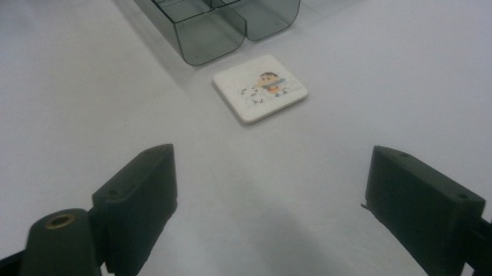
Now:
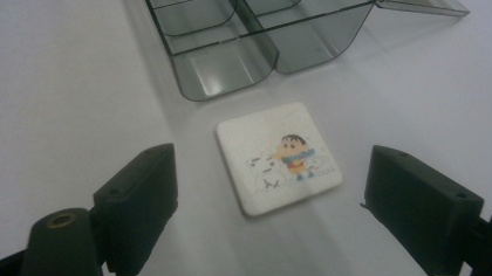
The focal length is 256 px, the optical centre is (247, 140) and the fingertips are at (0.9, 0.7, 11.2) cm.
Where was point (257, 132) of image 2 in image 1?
[241, 75]
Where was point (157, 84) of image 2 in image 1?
[163, 64]
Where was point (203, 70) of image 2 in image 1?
[196, 38]
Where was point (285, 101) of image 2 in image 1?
[258, 57]
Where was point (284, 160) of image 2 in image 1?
[264, 87]
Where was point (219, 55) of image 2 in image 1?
[205, 25]
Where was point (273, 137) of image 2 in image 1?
[253, 75]
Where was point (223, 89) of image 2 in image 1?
[211, 55]
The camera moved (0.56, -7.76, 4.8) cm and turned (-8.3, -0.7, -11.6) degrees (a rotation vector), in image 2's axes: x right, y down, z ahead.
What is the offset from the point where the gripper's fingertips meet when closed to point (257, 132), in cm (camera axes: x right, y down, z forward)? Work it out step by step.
Same point in image 1: (241, 75)
Lens distortion: small
Corrected for the turn = (241, 75) rotated by (8.3, 0.7, 11.6) degrees = (262, 34)
Shift in y = 34 - 132 = -98 px
Pixels from centre = 34 - 140 = -106 px
Depth = (focal length * move down - pixels from centre * move ahead) / shift = (256 * (-7.76) - (-106) * 4.8) / (-98) = (-1986.56 - (-508.8)) / (-98) = -1477.76 / (-98) = 15.1 cm
Right of the camera = (x - centre x) * depth / focal length = (257 - 247) * 15.1 / 256 = 0.6 cm
Down from the camera = (y - centre y) * depth / focal length = (132 - 140) * 15.1 / 256 = -0.5 cm
Offset = (right, down, depth) - fingertips = (0.6, -0.5, 15.1) - (0.9, 0.7, 11.2) = (-0.3, -1.2, 3.9) cm
Between the fingers? no
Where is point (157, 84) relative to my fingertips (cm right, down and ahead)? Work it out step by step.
Same point in image 1: (163, 64)
Lens distortion: small
Corrected for the turn = (163, 64) rotated by (8.3, 0.7, 11.6) degrees = (183, 6)
Shift in y = 6 - 84 = -78 px
Pixels from centre = 6 - 140 = -134 px
Depth = (focal length * move down - pixels from centre * move ahead) / shift = (256 * (-7.76) - (-134) * 4.8) / (-78) = (-1986.56 - (-643.2)) / (-78) = -1343.36 / (-78) = 17.2 cm
Right of the camera = (x - centre x) * depth / focal length = (157 - 247) * 17.2 / 256 = -6.0 cm
Down from the camera = (y - centre y) * depth / focal length = (84 - 140) * 17.2 / 256 = -3.8 cm
Offset = (right, down, depth) - fingertips = (-6.0, -3.8, 17.2) - (0.9, 0.7, 11.2) = (-6.9, -4.5, 6.0) cm
Between the fingers? no
